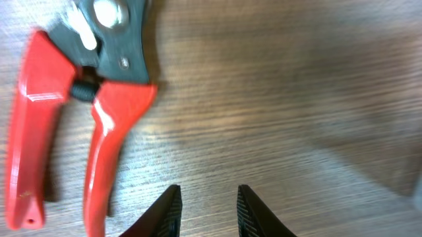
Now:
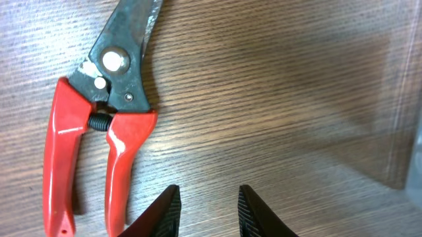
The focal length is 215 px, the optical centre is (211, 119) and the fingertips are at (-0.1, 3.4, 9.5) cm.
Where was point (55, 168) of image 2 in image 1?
[23, 145]
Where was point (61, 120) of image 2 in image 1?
[35, 83]
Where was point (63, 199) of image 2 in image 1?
[32, 183]
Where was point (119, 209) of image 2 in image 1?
[101, 198]
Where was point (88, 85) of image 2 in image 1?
[73, 42]
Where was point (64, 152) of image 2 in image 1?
[36, 125]
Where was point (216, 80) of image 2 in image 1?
[229, 57]
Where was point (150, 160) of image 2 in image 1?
[143, 144]
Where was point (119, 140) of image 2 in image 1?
[107, 115]
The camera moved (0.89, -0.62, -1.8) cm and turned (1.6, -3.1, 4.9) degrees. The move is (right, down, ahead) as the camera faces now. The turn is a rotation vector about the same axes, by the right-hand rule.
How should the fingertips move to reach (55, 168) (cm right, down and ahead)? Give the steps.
In image 1: (23, 145)
Lens distortion: small
Corrected for the turn = (23, 145) rotated by (-1.6, 3.1, -4.9) degrees = (45, 165)
Parallax in x = 45 − 55 = -10 px
Pixels from centre = 45 − 211 = -166 px
Depth = (focal length × move right − pixels from centre × move ahead) / parallax = (215 × 0.89 − (-166) × (-1.8)) / (-10) = (191.35 − 298.8) / (-10) = -107.45 / (-10) = 10.7 cm
Right of the camera ≈ -7.9 cm
Down from the camera ≈ 2.5 cm
Offset = (right, down, depth) − fingertips = (-7.9, 2.5, 10.7) − (-0.1, 3.4, 9.5) = (-7.8, -0.9, 1.2) cm
If I closed now, would that point be between the fingertips? no
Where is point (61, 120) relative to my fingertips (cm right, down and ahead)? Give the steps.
In image 1: (35, 83)
Lens distortion: small
Corrected for the turn = (35, 83) rotated by (-1.6, 3.1, -4.9) degrees = (52, 104)
Parallax in y = 104 − 120 = -16 px
Pixels from centre = 104 − 119 = -15 px
Depth = (focal length × move down − pixels from centre × move ahead) / parallax = (215 × (-0.62) − (-15) × (-1.8)) / (-16) = (-133.3 − 27) / (-16) = -160.3 / (-16) = 10.0 cm
Right of the camera = (x − centre x) × depth / focal length = (61 − 211) × 10.0 / 215 = -7.0 cm
Down from the camera = (y − centre y) × depth / focal length = (120 − 119) × 10.0 / 215 = 0.0 cm
Offset = (right, down, depth) − fingertips = (-7.0, 0.0, 10.0) − (-0.1, 3.4, 9.5) = (-6.9, -3.4, 0.5) cm
If I closed now, would that point be between the fingertips? no
